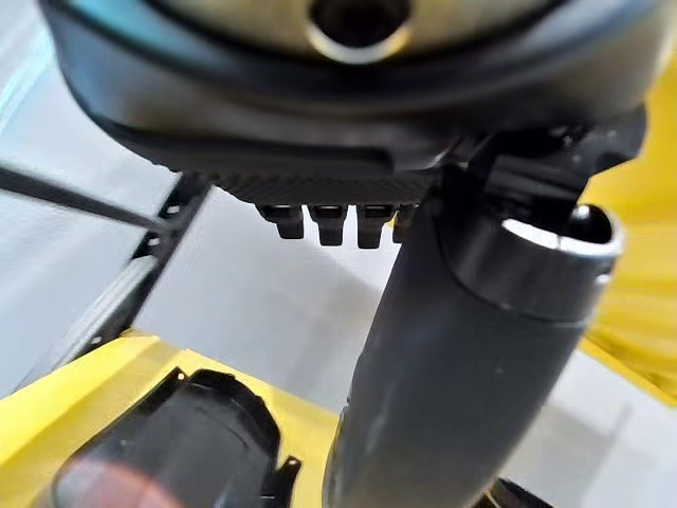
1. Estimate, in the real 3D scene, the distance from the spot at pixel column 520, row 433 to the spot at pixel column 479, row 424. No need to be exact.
1 centimetre
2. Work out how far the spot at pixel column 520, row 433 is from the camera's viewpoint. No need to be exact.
8 centimetres
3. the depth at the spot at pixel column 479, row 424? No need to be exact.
8 centimetres
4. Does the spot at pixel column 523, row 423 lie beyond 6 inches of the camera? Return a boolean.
false
